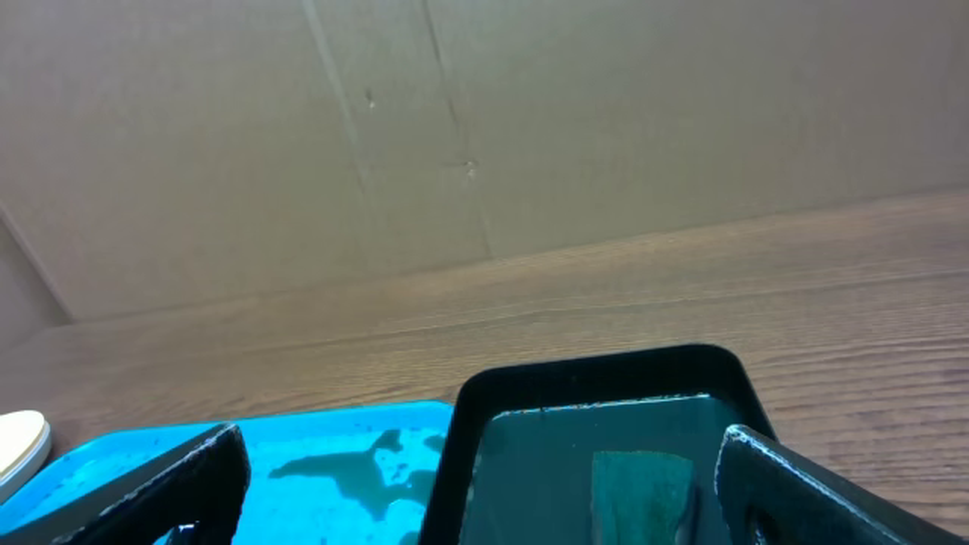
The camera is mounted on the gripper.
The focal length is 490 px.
Q1. what sideways move puts the gripper in line with the dark green scouring sponge at <644, 491>? (Unit: centimetres)
A1. Right 8.4 cm.

Q2. Determine the vertical component, in the gripper camera image, of the dark green scouring sponge at <644, 491>'s offset from the gripper's pointing line. (Unit: centimetres)
A2. Down 13.8 cm.

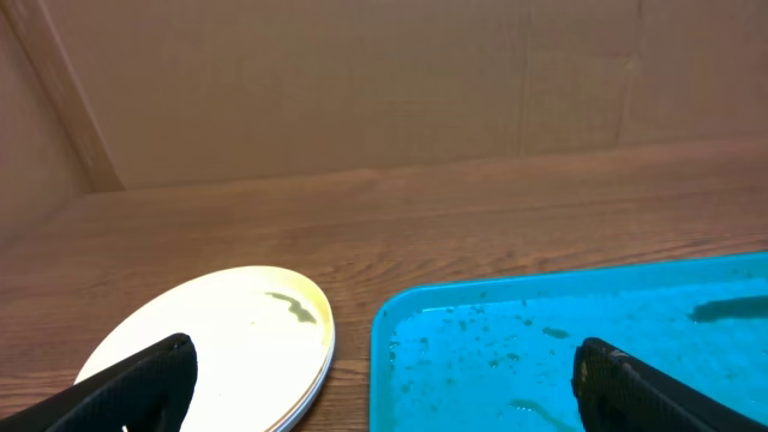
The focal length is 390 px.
Q3. what sideways move puts the gripper in line with the light blue plate at <475, 341>? (Unit: centimetres)
A3. Right 7.0 cm.

